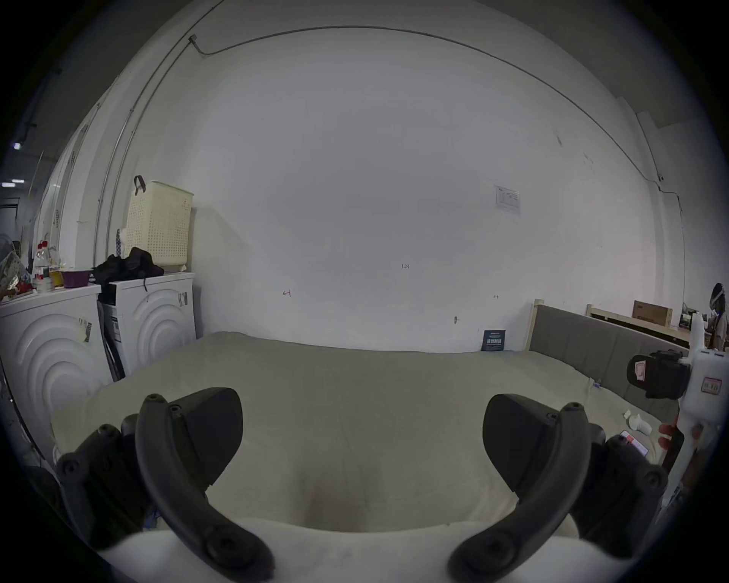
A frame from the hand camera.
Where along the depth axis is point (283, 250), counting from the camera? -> ~112.7 centimetres.
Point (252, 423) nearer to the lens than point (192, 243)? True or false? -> True.
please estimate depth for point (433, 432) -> ~50.0 centimetres.
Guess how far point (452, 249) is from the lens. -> ~115.1 centimetres.
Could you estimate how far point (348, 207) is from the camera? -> ~110.5 centimetres.
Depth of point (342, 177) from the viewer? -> ~108.2 centimetres.
